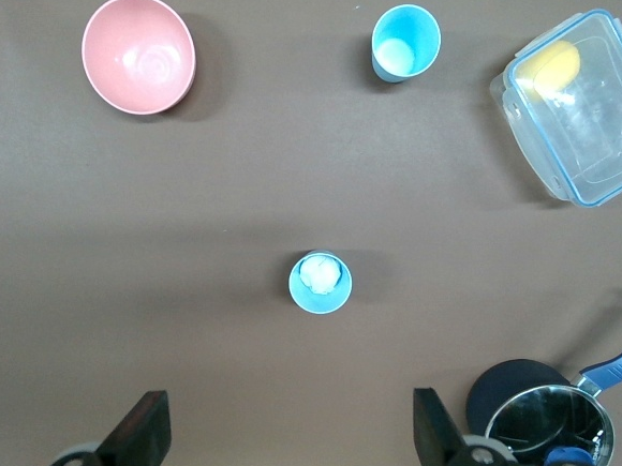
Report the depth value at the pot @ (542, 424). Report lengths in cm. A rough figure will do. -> Close to 55 centimeters.
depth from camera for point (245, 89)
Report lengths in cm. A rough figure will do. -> Somewhere near 55 centimeters.
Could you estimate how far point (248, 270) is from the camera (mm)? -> Roughly 590 millimeters.
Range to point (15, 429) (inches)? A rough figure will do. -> Approximately 25 inches.
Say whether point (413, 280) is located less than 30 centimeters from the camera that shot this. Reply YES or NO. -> NO
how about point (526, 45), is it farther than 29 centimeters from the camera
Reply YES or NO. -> YES
